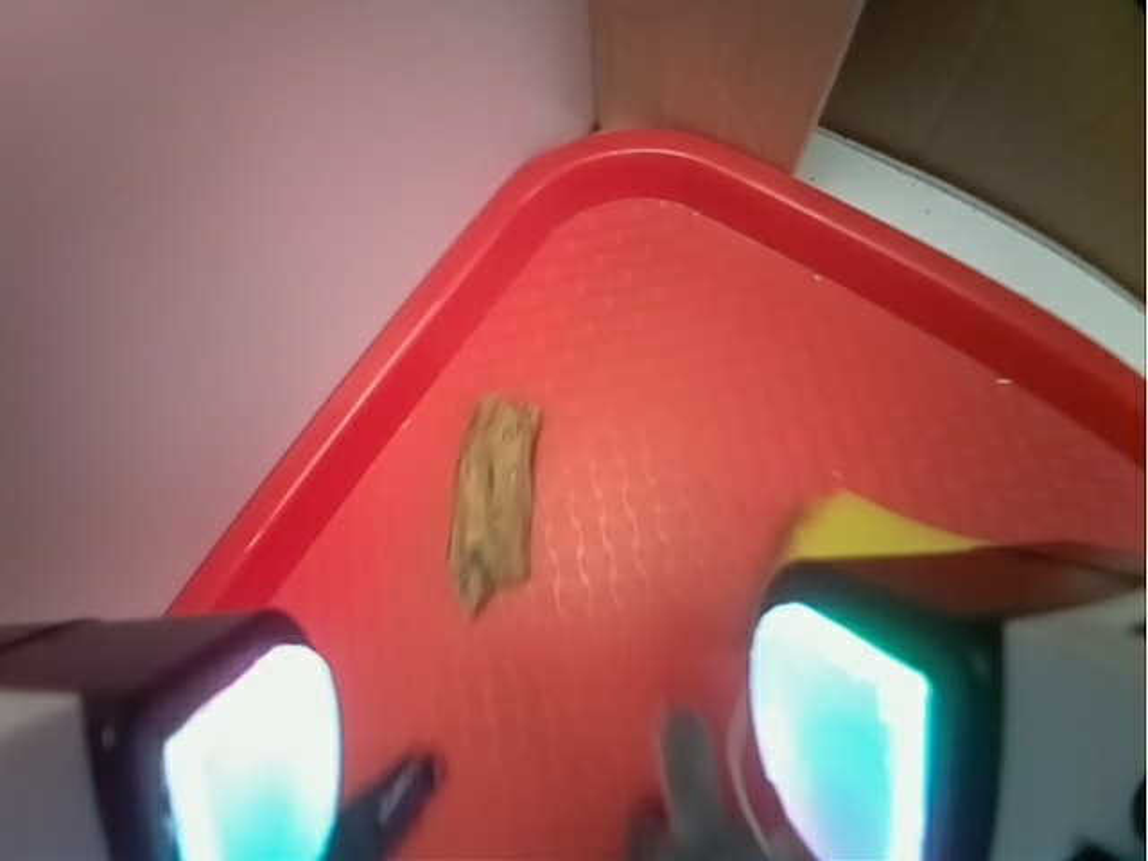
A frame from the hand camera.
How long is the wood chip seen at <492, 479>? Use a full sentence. The longest measurement of the wood chip seen at <492, 479> is around 2.4 inches.
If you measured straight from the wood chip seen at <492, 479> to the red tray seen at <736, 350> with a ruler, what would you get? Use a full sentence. The straight-line distance between the wood chip seen at <492, 479> and the red tray seen at <736, 350> is 3.5 inches.
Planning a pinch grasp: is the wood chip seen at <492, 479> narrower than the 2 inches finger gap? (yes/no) yes
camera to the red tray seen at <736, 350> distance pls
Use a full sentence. The camera is separated from the red tray seen at <736, 350> by 7.4 inches.
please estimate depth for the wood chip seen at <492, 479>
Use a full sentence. The camera is separated from the wood chip seen at <492, 479> by 6.9 inches.
